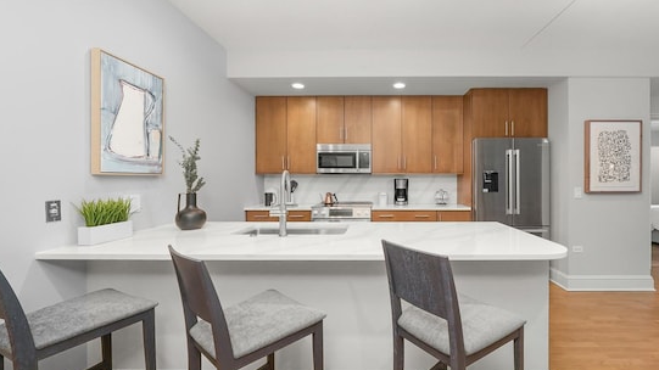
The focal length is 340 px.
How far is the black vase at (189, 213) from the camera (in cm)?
220.3
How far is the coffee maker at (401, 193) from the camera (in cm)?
458.6
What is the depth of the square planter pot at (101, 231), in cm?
179.9
